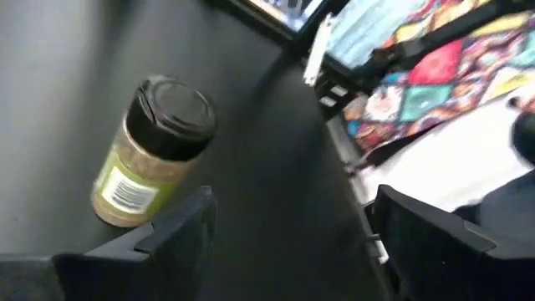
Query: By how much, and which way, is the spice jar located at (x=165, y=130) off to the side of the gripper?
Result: left 5.9 centimetres
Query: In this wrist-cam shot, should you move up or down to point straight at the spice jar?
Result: up
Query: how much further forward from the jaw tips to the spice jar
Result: about 2.6 centimetres
